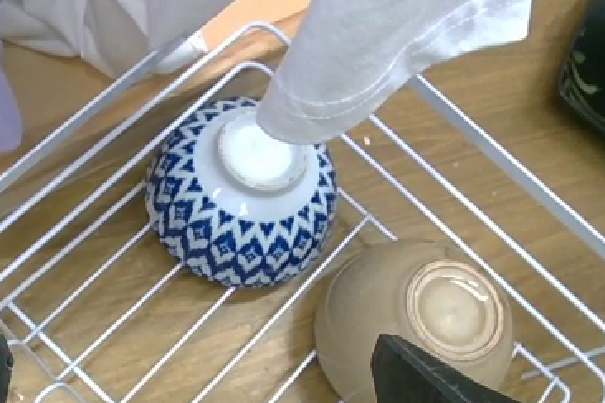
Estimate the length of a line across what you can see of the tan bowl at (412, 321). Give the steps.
Actual span ≈ 10.0 cm
Opposite edges: (318, 355), (501, 294)
Apparent span = √((501 − 318)² + (355 − 294)²) = 193 px
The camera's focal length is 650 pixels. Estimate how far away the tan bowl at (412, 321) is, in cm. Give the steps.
Depth = focal length × actual span / apparent span = 650 × 10.0 / 193 = 33.7 cm
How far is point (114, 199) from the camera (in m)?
0.400
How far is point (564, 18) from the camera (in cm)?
50.0
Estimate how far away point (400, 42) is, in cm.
19.9
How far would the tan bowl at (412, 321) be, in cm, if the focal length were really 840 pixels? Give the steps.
Depth = focal length × actual span / apparent span = 840 × 10.0 / 193 = 43.5 cm
